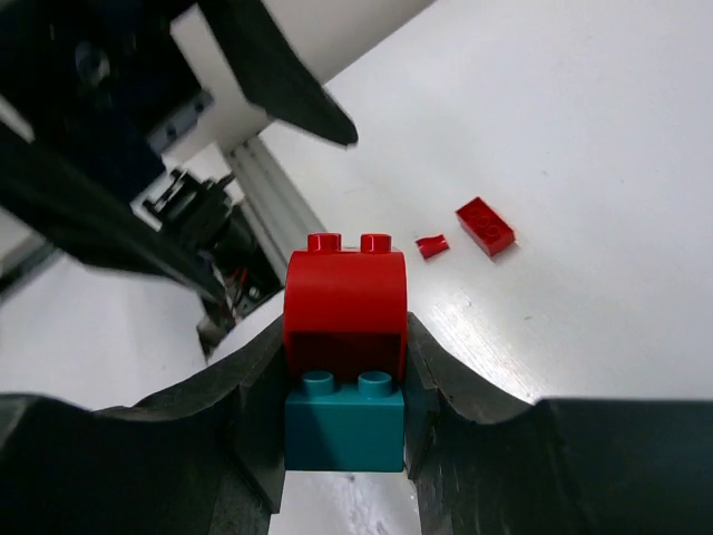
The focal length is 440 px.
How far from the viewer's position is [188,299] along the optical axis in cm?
61.6

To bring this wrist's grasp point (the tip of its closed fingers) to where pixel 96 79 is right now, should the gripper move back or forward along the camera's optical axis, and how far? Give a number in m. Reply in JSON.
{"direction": "forward", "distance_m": 0.035}

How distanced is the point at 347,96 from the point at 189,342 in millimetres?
447

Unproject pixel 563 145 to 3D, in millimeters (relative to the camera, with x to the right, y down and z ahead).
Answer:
(224, -135, 495)

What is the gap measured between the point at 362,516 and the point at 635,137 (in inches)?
18.44

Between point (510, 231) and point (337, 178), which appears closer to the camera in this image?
point (510, 231)

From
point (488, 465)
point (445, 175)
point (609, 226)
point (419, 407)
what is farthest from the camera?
point (445, 175)

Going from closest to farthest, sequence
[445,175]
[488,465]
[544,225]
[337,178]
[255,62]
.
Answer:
[488,465], [255,62], [544,225], [445,175], [337,178]

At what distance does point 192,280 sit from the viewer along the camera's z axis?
0.160 m

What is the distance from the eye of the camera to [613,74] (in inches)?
20.42

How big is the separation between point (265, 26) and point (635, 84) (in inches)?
19.38

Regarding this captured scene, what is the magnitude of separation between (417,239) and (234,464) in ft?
1.466

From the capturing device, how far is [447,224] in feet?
1.650

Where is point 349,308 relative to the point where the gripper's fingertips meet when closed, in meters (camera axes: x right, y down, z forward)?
(0.001, -0.007, -0.032)

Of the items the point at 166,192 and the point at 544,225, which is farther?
the point at 166,192

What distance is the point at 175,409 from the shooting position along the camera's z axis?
66mm

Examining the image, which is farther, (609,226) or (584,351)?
(609,226)

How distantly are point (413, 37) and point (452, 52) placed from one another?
0.098 meters

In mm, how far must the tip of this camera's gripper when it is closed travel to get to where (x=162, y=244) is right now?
71

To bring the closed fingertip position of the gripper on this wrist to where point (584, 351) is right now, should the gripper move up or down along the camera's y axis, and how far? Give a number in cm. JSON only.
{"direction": "down", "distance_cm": 5.7}

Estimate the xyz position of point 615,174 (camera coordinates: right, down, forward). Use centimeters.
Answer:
(25.9, -9.4, 45.1)

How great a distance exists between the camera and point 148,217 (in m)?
0.494

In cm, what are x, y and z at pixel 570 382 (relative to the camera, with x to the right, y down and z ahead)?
(17.5, 10.1, 37.1)

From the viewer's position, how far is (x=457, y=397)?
0.077 metres

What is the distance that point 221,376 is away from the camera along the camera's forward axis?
0.089m

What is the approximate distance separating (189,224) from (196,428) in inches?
18.69

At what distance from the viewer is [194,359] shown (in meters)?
0.556
